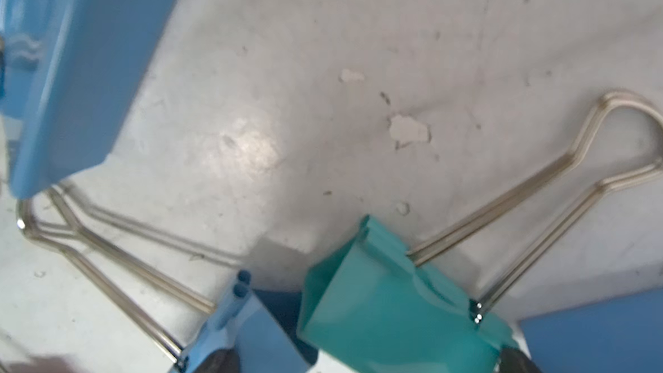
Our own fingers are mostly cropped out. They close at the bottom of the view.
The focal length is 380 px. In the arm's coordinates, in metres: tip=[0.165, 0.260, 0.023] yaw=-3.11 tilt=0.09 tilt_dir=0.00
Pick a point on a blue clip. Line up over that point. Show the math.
Blue clip: at (262, 343)
Spot straight below the gripper: (374, 333)
Error right in the image: about -0.025 m
Error up in the image: about 0.012 m (measured parallel to the ground, though from here the point appears below the landing spot)
Image right, in the arm's axes = (cos(yaw), sin(yaw)) = (cos(-3.11), sin(-3.11)) = (-1.000, -0.032)
Image up, in the arm's axes = (-sin(yaw), cos(yaw)) = (0.032, -1.000)
Move = error right * image right + error up * image up = -0.025 * (-1.000, -0.032) + 0.012 * (0.032, -1.000) = (0.025, -0.011) m
Target = tip + move = (0.165, 0.260) + (0.025, -0.011) = (0.190, 0.249) m
Length of the move = sqrt(0.025^2 + (-0.011)^2) = 0.027 m
Already lined up (within 0.02 m)? 0.027 >= 0.02, so no
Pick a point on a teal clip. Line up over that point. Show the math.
Teal clip: at (397, 330)
Spot straight below the gripper: (374, 333)
Error right in the image: about 0.007 m
Error up in the image: about 0.016 m
Image right, in the arm's axes = (cos(yaw), sin(yaw)) = (cos(-3.11), sin(-3.11)) = (-1.000, -0.032)
Image up, in the arm's axes = (-sin(yaw), cos(yaw)) = (0.032, -1.000)
Move = error right * image right + error up * image up = 0.007 * (-1.000, -0.032) + 0.016 * (0.032, -1.000) = (-0.006, -0.016) m
Target = tip + move = (0.165, 0.260) + (-0.006, -0.016) = (0.159, 0.244) m
Length of the move = sqrt((-0.006)^2 + (-0.016)^2) = 0.017 m
Already lined up (within 0.02 m)? 0.017 < 0.02, so yes
